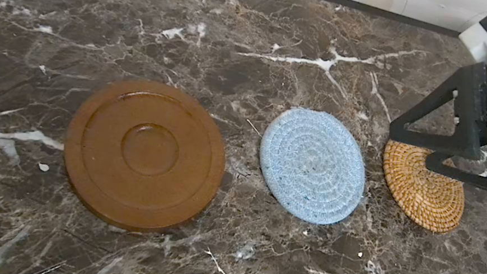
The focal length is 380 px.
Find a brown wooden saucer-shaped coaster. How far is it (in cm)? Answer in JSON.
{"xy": [144, 146], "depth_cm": 27.4}
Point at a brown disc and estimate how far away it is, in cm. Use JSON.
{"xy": [427, 195], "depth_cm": 38.8}
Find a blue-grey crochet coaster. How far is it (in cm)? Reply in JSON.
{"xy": [312, 158], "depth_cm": 33.8}
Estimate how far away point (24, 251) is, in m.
0.222
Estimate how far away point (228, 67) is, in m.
0.349
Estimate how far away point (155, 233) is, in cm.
25.8
